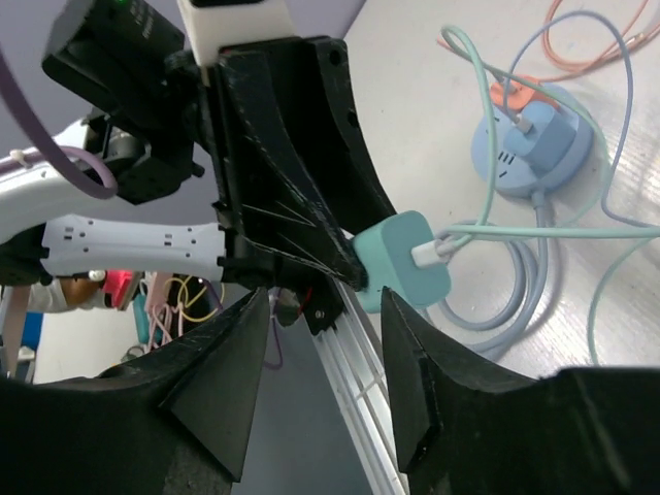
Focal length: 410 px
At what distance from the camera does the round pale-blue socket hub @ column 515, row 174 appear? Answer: 36.2 centimeters
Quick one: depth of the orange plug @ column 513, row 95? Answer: 33.2 centimeters
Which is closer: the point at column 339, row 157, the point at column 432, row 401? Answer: the point at column 432, row 401
